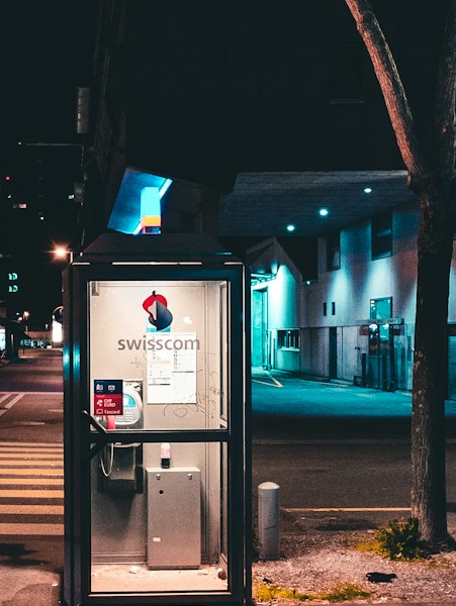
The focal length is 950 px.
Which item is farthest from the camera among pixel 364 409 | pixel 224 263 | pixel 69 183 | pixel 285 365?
pixel 285 365

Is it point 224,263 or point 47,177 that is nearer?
point 224,263

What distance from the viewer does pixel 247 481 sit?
7047mm

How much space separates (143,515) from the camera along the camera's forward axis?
8121mm

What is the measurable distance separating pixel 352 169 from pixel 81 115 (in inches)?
650

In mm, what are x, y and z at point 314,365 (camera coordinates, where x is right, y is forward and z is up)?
(4715, 50991, -3345)

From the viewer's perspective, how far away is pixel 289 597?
750cm

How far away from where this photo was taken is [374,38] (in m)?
8.99

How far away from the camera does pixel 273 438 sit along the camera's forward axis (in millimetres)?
19602

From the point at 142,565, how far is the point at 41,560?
4.08 feet

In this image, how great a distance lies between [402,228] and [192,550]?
2955 centimetres

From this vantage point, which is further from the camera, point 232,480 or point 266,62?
point 266,62

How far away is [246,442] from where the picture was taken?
7.09m

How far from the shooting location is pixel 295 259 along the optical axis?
49503mm

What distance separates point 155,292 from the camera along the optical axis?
7.75 metres

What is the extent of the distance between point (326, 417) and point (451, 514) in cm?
1348

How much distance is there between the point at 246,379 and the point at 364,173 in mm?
23131

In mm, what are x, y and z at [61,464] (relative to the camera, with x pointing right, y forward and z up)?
(-2698, 15774, -2625)

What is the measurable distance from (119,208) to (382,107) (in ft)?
44.7

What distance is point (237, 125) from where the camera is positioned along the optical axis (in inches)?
1143

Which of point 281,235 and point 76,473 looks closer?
point 76,473

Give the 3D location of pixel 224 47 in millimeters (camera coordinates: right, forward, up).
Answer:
(-72, 28763, 7741)

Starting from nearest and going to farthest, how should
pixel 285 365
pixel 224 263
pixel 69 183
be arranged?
1. pixel 224 263
2. pixel 69 183
3. pixel 285 365
